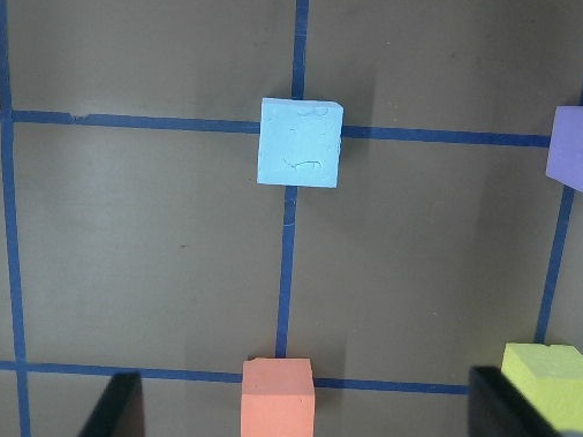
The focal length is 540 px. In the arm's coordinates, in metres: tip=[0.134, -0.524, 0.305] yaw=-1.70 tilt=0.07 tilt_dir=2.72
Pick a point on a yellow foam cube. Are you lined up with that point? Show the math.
Yellow foam cube: pixel (558, 381)
Spot straight below the gripper: (284, 192)
Error right in the image ≈ 0.219 m
Error up in the image ≈ -0.151 m
Image right, in the arm's axes = (cos(yaw), sin(yaw)) = (cos(-1.70), sin(-1.70)) = (-0.129, -0.992)
Image up, in the arm's axes = (-sin(yaw), cos(yaw)) = (0.992, -0.129)
Move = error right · image right + error up · image up = 0.219 · (-0.129, -0.992) + (-0.151) · (0.992, -0.129) = (-0.178, -0.198) m
Target = tip + move = (0.134, -0.524) + (-0.178, -0.198) = (-0.044, -0.722) m
Length of the move = √((-0.178)² + (-0.198)²) = 0.266 m
Lined up (within 0.02 m)? 0.266 ≥ 0.02, so no
